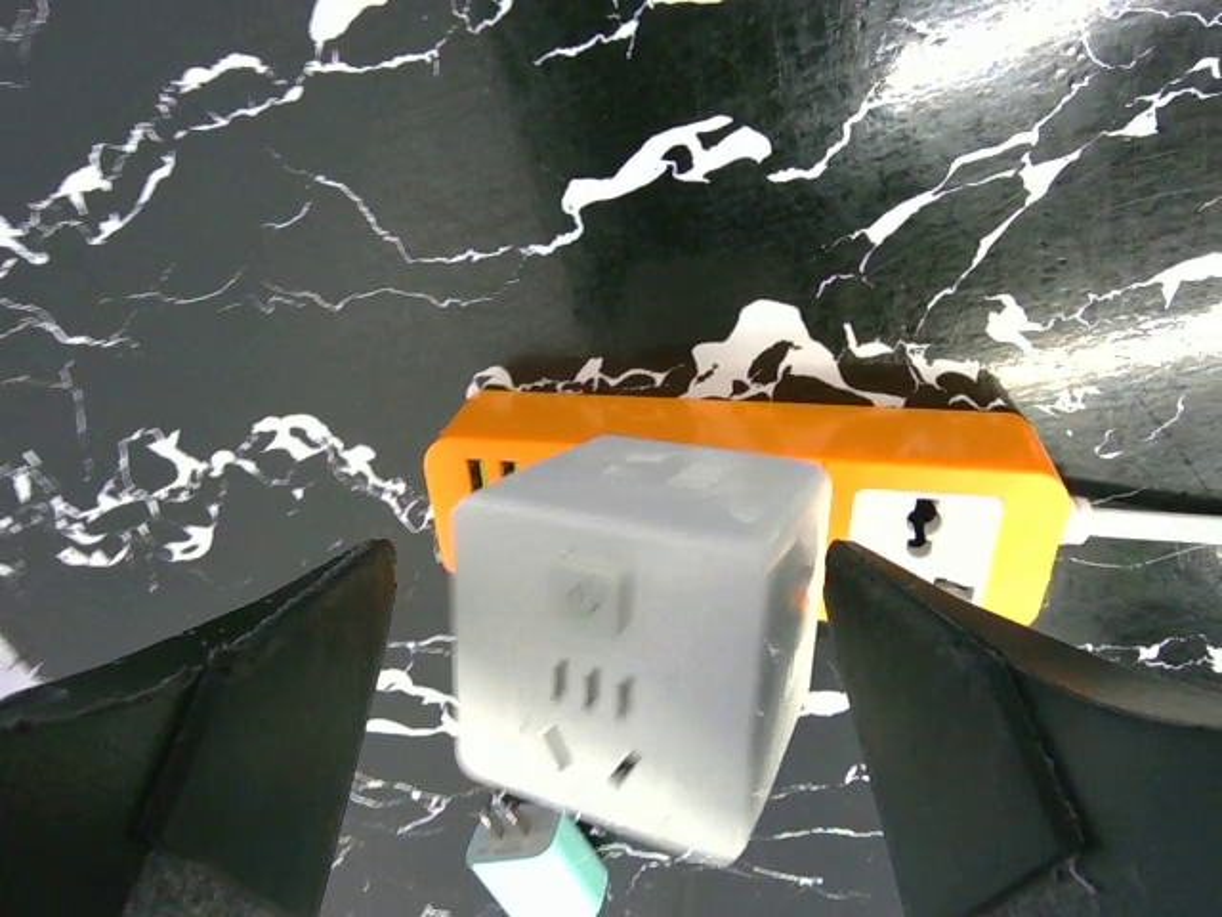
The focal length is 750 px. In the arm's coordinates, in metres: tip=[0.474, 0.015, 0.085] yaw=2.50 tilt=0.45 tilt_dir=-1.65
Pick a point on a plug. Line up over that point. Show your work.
Plug: pixel (531, 858)
Where the gripper would land: (609, 564)
Gap right in the picture ≈ -0.047 m
Gap up in the picture ≈ -0.180 m
Picture right, in the arm's axes = (cos(yaw), sin(yaw)) = (cos(2.50), sin(2.50)) = (-0.801, 0.598)
Picture up, in the arm's axes = (-sin(yaw), cos(yaw)) = (-0.598, -0.801)
Move = gap right × picture right + gap up × picture up = -0.047 × (-0.801, 0.598) + (-0.180) × (-0.598, -0.801) = (0.145, 0.116) m
Target = tip + move = (0.474, 0.015) + (0.145, 0.116) = (0.619, 0.131) m
Distance to move = √(0.145² + 0.116²) = 0.186 m
Lined up before moving (within 0.02 m)? 0.186 ≥ 0.02, so no
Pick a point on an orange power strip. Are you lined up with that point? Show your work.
Orange power strip: pixel (974, 453)
Where the gripper would land: (609, 564)
Gap right in the picture ≈ 0.074 m
Gap up in the picture ≈ 0.008 m
Picture right, in the arm's axes = (cos(yaw), sin(yaw)) = (cos(2.50), sin(2.50)) = (-0.801, 0.598)
Picture up, in the arm's axes = (-sin(yaw), cos(yaw)) = (-0.598, -0.801)
Move = gap right × picture right + gap up × picture up = 0.074 × (-0.801, 0.598) + 0.008 × (-0.598, -0.801) = (-0.064, 0.038) m
Target = tip + move = (0.474, 0.015) + (-0.064, 0.038) = (0.410, 0.053) m
Distance to move = √((-0.064)² + 0.038²) = 0.074 m
Lined up (within 0.02 m)? 0.074 ≥ 0.02, so no
